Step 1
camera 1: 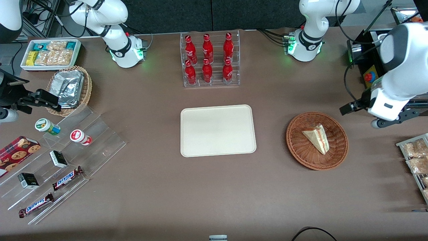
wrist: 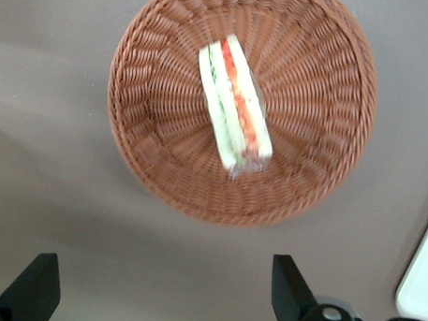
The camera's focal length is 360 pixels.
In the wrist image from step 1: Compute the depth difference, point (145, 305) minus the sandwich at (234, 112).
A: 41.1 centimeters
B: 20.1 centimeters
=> B: 20.1 centimeters
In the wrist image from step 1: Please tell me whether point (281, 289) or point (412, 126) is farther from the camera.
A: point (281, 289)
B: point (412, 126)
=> B: point (412, 126)
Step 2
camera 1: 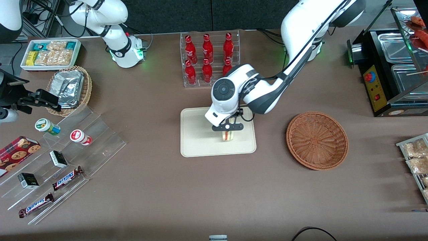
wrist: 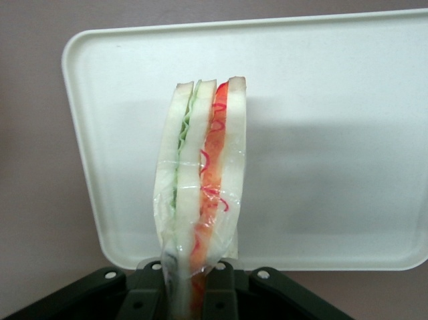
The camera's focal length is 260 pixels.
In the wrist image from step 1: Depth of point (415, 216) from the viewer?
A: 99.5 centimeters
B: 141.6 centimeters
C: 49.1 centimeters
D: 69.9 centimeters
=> C: 49.1 centimeters
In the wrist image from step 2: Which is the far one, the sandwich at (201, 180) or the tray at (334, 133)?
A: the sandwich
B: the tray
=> B: the tray
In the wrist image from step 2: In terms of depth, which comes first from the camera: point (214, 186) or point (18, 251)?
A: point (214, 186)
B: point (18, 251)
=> A: point (214, 186)
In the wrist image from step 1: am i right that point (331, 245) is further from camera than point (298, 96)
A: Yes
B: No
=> A: Yes
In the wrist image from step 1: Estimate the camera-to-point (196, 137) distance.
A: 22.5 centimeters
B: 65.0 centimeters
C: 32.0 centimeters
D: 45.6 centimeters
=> D: 45.6 centimeters
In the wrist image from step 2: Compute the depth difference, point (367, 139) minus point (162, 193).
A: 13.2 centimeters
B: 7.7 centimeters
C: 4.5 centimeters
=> A: 13.2 centimeters
